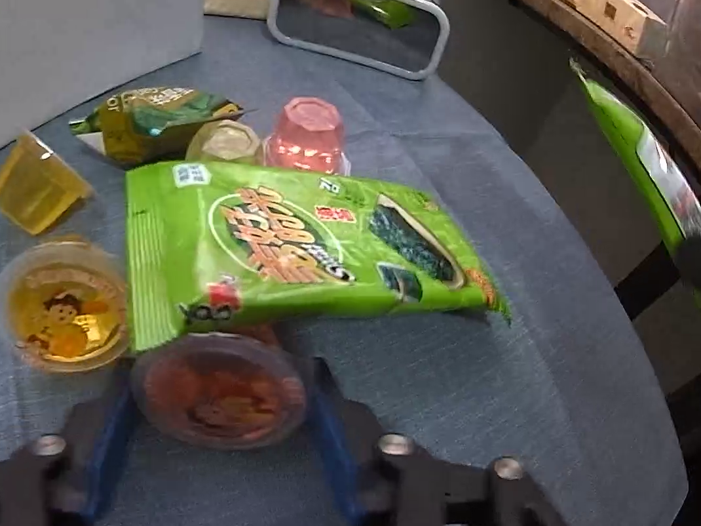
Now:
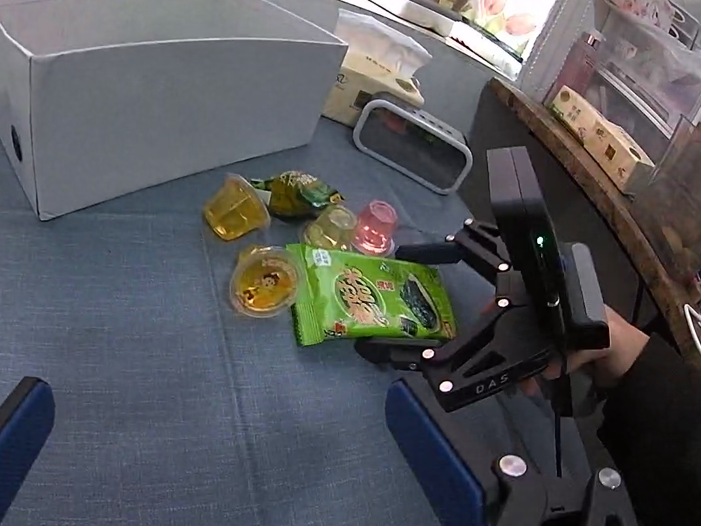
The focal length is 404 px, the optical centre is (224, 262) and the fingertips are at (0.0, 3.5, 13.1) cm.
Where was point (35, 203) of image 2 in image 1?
out of view
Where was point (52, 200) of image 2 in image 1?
out of view
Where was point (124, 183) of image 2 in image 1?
out of view
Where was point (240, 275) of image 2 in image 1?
[6, 310]
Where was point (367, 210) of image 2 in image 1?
[285, 117]
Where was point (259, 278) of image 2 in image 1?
[39, 311]
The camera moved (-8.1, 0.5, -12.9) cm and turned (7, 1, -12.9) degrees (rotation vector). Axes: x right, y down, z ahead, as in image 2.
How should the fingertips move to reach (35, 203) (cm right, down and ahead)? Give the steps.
In image 1: out of view, so can't triangulate
Depth by eye ≈ 25.0 cm
Right of the camera ≈ -12.8 cm
Down from the camera ≈ -4.0 cm
Offset = (right, down, depth) − fingertips = (-12.8, -4.0, 25.0) − (0.0, 3.5, 13.1) = (-12.8, -7.5, 11.9) cm
Is that point where the fingertips would close? no
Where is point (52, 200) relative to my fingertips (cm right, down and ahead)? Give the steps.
In image 1: out of view, so can't triangulate
Depth by eye ≈ 25.2 cm
Right of the camera ≈ -11.6 cm
Down from the camera ≈ -4.2 cm
Offset = (right, down, depth) − fingertips = (-11.6, -4.2, 25.2) − (0.0, 3.5, 13.1) = (-11.6, -7.7, 12.1) cm
Is that point where the fingertips would close? no
